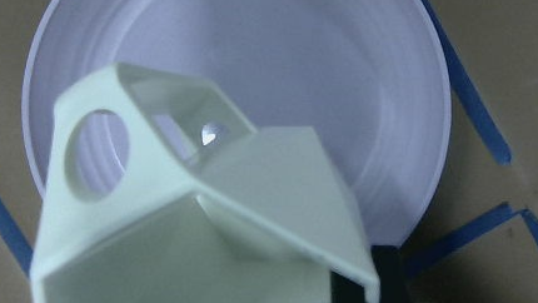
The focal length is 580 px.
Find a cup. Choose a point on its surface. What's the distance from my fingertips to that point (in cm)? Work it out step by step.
Where the fingertips would meet: pixel (369, 275), depth ≈ 16.0 cm
Cup: pixel (203, 246), depth ≈ 18.9 cm
Forward = object depth - fingertip depth = 18.9 - 16.0 = 2.9 cm
Right of the fingertips ≈ -5.2 cm
Down from the fingertips ≈ 0.1 cm
Total distance = √(forward² + right² + down²) = √(2.9² + (-5.2)² + 0.1²) = 6.0 cm
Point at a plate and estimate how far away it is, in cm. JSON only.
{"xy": [273, 41], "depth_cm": 27.9}
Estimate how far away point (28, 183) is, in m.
0.283
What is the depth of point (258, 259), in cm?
19.1
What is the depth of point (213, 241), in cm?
19.2
